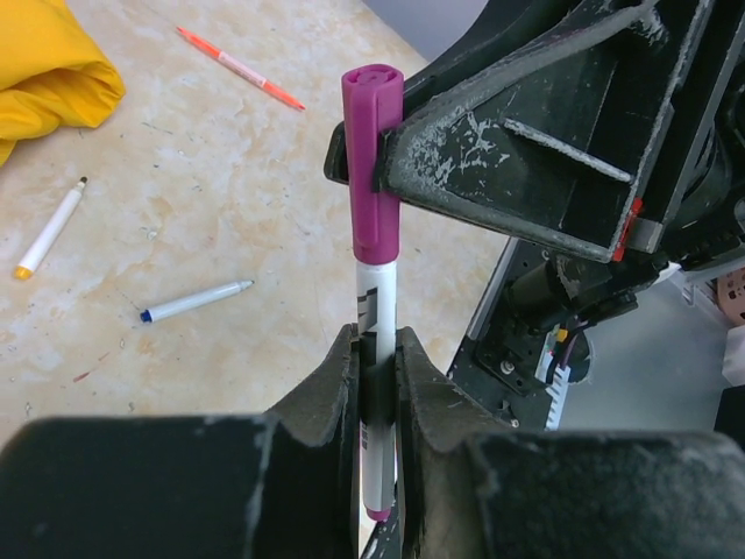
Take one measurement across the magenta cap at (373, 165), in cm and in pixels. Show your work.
Physical size ≈ 4.1 cm
Endpoints: (373, 65), (373, 263)
Size in pixels = 263 − 65 = 198 px
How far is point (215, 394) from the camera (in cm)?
31.6
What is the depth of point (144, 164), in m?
0.361
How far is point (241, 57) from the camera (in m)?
0.458
